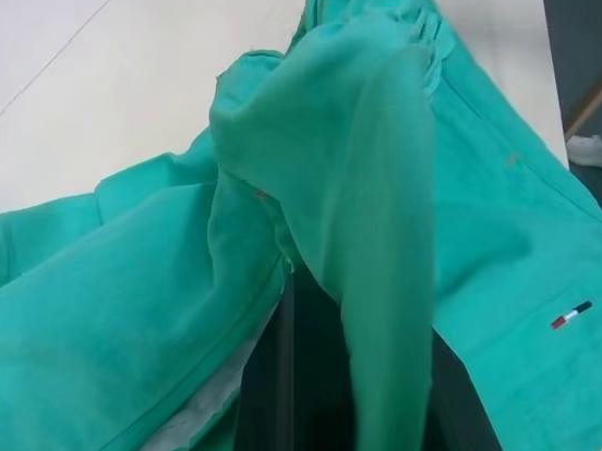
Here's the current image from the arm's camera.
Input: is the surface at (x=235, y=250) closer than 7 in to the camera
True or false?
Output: True.
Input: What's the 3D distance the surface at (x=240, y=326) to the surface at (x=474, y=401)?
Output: approx 2 in
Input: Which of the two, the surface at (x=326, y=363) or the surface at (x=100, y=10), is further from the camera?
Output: The surface at (x=100, y=10) is more distant.
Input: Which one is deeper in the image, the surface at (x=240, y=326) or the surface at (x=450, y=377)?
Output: The surface at (x=240, y=326) is further.
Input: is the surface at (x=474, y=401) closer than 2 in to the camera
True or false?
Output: False.
